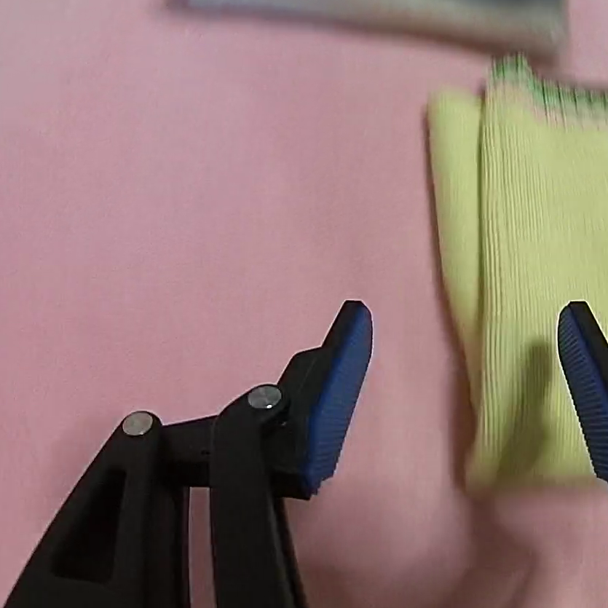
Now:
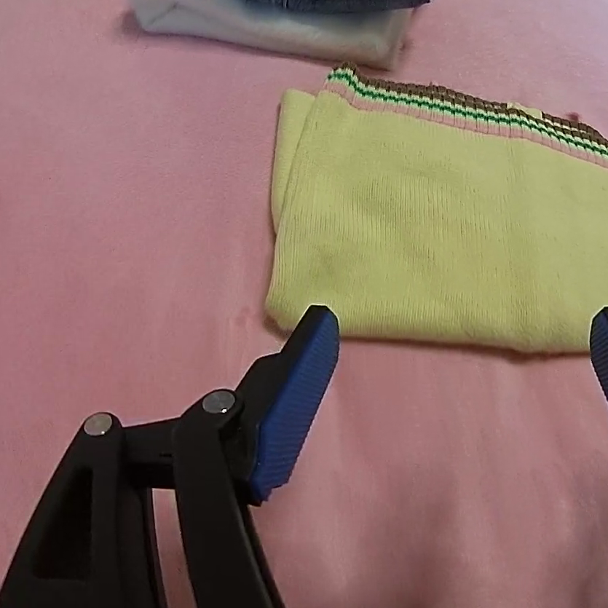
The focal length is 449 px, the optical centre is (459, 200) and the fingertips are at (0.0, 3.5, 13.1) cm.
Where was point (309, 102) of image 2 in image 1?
[475, 107]
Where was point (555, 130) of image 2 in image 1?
out of view
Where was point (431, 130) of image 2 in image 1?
out of view
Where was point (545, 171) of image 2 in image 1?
out of view
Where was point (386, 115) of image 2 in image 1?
[582, 125]
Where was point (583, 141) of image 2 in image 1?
out of view
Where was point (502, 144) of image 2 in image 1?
out of view
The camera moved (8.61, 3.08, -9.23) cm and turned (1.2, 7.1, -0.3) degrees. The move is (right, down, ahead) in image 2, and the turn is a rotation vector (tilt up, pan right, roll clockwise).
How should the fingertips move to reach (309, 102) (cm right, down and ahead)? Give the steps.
In image 1: (475, 107)
Lens distortion: too large to triangulate
Depth by eye ≈ 28.8 cm
Right of the camera ≈ -10.2 cm
Down from the camera ≈ -6.7 cm
Offset = (right, down, depth) - fingertips = (-10.2, -6.7, 28.8) - (0.0, 3.5, 13.1) = (-10.2, -10.2, 15.7) cm
If I closed now, would that point be between the fingertips? no
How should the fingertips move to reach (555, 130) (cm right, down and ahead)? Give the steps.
In image 1: out of view, so can't triangulate
Depth by eye ≈ 35.2 cm
Right of the camera ≈ 7.8 cm
Down from the camera ≈ -5.6 cm
Offset = (right, down, depth) - fingertips = (7.8, -5.6, 35.2) - (0.0, 3.5, 13.1) = (7.8, -9.1, 22.1) cm
If I closed now, would that point be between the fingertips? no
